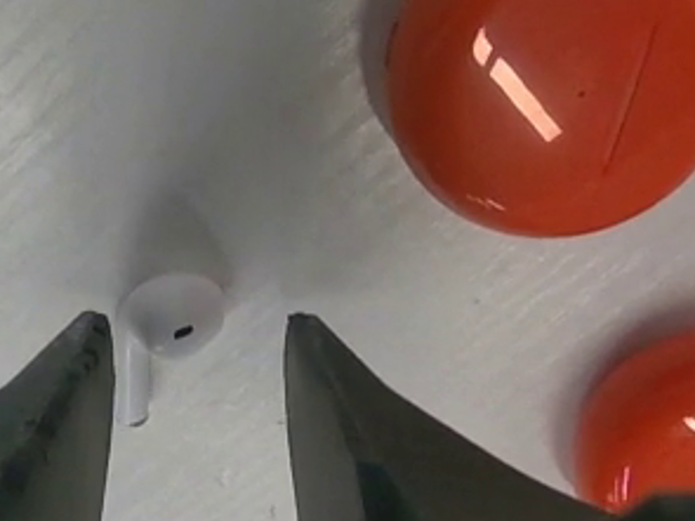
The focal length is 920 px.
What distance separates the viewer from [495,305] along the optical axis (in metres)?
0.167

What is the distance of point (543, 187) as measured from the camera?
0.136 m

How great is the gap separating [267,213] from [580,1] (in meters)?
0.059

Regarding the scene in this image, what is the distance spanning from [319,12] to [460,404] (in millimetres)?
78

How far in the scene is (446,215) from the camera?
158 millimetres

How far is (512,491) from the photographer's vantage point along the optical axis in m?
0.082

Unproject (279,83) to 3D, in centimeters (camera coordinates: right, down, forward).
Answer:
(-1.1, -2.8, 14.4)

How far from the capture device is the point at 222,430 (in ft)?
0.565

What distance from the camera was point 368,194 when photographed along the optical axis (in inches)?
6.10

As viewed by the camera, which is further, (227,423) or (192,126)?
(227,423)

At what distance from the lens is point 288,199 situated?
0.153 m

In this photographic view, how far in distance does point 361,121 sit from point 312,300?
33 millimetres

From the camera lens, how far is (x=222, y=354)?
0.542 feet

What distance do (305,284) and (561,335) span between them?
0.047 meters

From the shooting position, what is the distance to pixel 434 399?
0.175m

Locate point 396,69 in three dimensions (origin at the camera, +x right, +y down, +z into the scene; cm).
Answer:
(0.7, -2.8, 13.4)

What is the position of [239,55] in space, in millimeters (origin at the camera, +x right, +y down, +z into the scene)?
(-17, -32, 142)

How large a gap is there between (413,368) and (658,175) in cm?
5.6

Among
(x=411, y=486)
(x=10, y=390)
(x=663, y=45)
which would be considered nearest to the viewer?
(x=411, y=486)

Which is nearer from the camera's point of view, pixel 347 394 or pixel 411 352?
pixel 347 394

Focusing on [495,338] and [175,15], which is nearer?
[175,15]

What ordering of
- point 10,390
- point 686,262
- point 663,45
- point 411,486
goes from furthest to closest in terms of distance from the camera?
point 686,262, point 663,45, point 10,390, point 411,486
